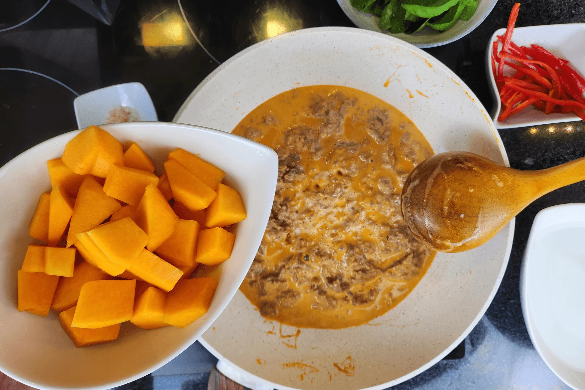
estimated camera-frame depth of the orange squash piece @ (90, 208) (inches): 10
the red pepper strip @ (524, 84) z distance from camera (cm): 36
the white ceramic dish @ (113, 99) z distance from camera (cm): 36
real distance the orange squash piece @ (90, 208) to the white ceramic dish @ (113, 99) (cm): 14
